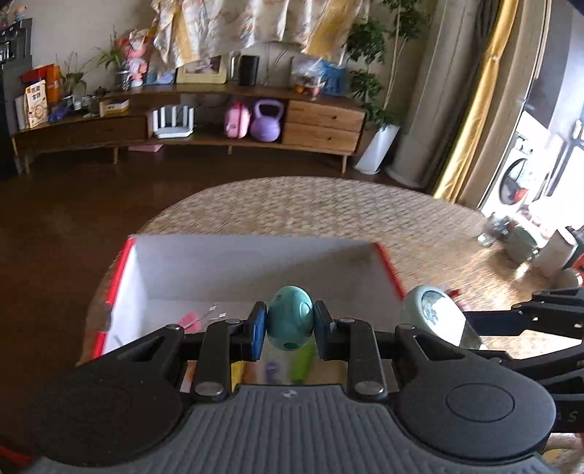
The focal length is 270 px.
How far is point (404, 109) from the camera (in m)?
1.714
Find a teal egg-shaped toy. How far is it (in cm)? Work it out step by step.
Pixel: (288, 319)
Endpoints: (289, 286), (289, 350)
Span in the image = 350 - 286 = 64 px
Real span ≈ 3.6 cm
Distance = focal length · real span / span in the image = 270 · 3.6 / 64 = 15.2 cm
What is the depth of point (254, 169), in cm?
168.0
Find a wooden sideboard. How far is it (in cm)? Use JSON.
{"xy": [325, 124], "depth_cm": 158.4}
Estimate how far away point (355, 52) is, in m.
1.403
